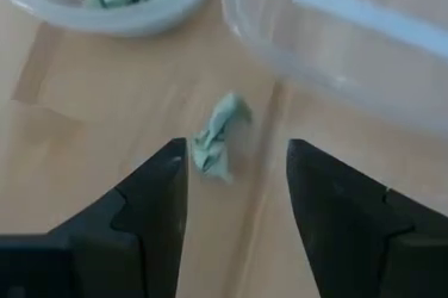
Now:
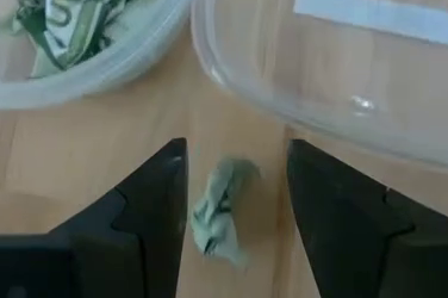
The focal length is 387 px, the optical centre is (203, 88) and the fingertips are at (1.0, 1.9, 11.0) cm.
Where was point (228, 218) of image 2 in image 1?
[222, 146]
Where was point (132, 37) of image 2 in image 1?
out of view
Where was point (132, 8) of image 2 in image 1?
out of view
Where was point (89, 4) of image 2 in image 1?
out of view
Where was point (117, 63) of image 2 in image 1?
[150, 15]
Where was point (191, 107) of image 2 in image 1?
[202, 63]
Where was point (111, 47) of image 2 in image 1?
[148, 1]
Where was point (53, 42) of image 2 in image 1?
out of view
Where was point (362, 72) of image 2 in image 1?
[341, 54]
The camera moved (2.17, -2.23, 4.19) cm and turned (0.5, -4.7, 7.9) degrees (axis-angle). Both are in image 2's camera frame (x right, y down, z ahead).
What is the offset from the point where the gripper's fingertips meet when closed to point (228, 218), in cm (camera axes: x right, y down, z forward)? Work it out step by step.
In image 1: (222, 146)
Lens distortion: small
Without the rotation = (222, 146) rotated by (-0.5, 4.7, -7.9) degrees = (262, 145)
Parallax in y = 145 − 218 = -73 px
Pixels from centre = 145 − 88 = 57 px
Depth = (focal length × move down − pixels from centre × move ahead) ÷ parallax = (387 × (-2.23) − 57 × 4.19) ÷ (-73) = (-863.01 − 238.83) ÷ (-73) = -1101.84 ÷ (-73) = 15.1 cm
Right of the camera = (x − centre x) × depth ÷ focal length = (228 − 203) × 15.1 ÷ 387 = 1.0 cm
Down from the camera = (y − centre y) × depth ÷ focal length = (218 − 88) × 15.1 ÷ 387 = 5.1 cm
From the fingertips = (right, down, depth) − fingertips = (1.0, 5.1, 15.1) − (1.0, 1.9, 11.0) = (0.0, 3.2, 4.1) cm
Between the fingers? no
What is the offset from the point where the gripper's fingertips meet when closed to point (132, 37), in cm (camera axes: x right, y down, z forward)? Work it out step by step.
In image 1: out of view, so can't triangulate
Depth ≈ 13.2 cm
Right of the camera = (x − centre x) × depth ÷ focal length = (132 − 203) × 13.2 ÷ 387 = -2.4 cm
Down from the camera = (y − centre y) × depth ÷ focal length = (37 − 88) × 13.2 ÷ 387 = -1.7 cm
From the fingertips = (right, down, depth) − fingertips = (-2.4, -1.7, 13.2) − (1.0, 1.9, 11.0) = (-3.4, -3.6, 2.2) cm
Between the fingers? no
